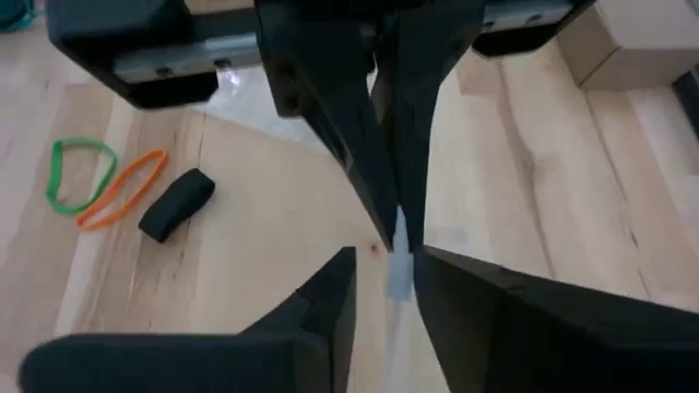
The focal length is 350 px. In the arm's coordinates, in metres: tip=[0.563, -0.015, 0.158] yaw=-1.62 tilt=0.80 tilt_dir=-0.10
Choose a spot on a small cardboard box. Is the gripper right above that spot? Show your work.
Small cardboard box: pixel (629, 43)
Spot straight below the gripper: (354, 318)
Error right in the picture ≈ 0.240 m
Error up in the picture ≈ 0.226 m
Picture right, in the arm's axes = (cos(yaw), sin(yaw)) = (cos(-1.62), sin(-1.62)) = (-0.049, -0.999)
Picture up, in the arm's axes = (-sin(yaw), cos(yaw)) = (0.999, -0.049)
Move = error right * picture right + error up * picture up = 0.240 * (-0.049, -0.999) + 0.226 * (0.999, -0.049) = (0.214, -0.251) m
New position = tip + move = (0.563, -0.015) + (0.214, -0.251) = (0.777, -0.266) m
Distance to move = sqrt(0.214^2 + (-0.251)^2) = 0.330 m
Lined up (within 0.02 m)? 0.330 >= 0.02, so no
